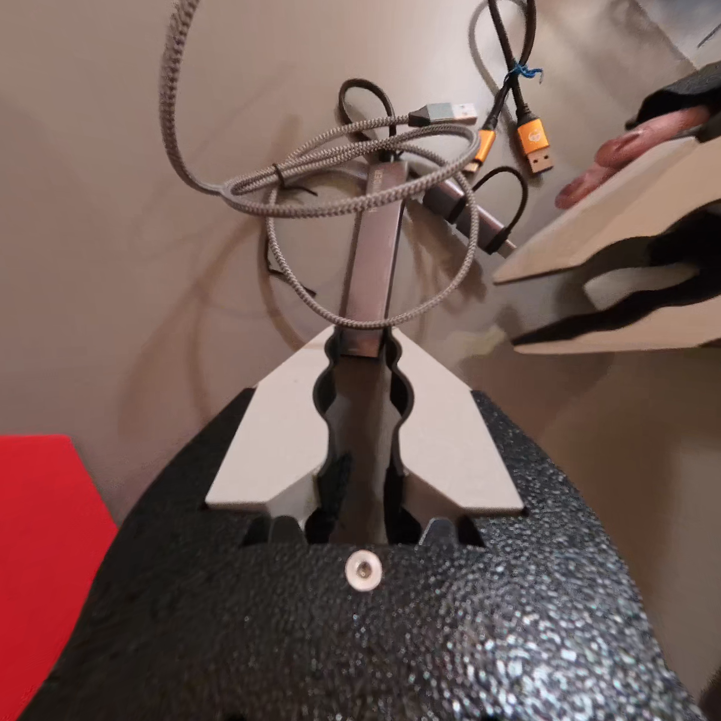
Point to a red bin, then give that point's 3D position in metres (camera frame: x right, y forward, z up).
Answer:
(39, 546), at (-0.098, 0.093, -0.057)

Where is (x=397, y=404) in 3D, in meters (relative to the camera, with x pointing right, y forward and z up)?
(0.013, 0.108, -0.016)

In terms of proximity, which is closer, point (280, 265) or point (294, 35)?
point (280, 265)

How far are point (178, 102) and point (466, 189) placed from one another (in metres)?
0.158

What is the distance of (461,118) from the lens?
160 millimetres

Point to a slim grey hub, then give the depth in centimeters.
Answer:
(374, 242), 15.5 centimeters

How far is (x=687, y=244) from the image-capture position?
13.6cm

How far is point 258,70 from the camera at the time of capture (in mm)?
169

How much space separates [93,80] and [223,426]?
0.204 m

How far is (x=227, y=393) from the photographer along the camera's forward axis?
0.144 m

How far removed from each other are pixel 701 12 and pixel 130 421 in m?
0.447

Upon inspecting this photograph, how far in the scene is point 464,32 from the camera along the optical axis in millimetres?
193

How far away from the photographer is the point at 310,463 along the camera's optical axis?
2.81 inches

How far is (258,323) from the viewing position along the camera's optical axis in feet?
0.494

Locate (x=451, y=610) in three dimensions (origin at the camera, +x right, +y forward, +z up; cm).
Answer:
(1.4, 4.5, -3.7)

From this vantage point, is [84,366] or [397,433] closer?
[397,433]

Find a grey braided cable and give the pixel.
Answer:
[320,156]

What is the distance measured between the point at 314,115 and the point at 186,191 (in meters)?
0.083

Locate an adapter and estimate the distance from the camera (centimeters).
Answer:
(485, 223), 15.6 centimeters

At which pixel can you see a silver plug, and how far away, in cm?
(441, 115), 15.7 cm

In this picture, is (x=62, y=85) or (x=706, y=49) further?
(x=706, y=49)

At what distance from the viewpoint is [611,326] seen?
11.9cm
